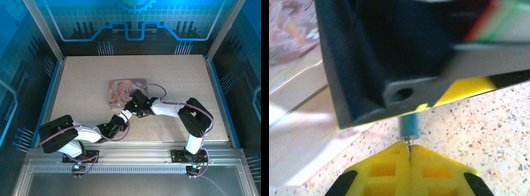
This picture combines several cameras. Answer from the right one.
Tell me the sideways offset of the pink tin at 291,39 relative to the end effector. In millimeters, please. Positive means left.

77

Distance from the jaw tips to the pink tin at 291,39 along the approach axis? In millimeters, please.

41

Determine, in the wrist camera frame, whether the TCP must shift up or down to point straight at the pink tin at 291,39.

up

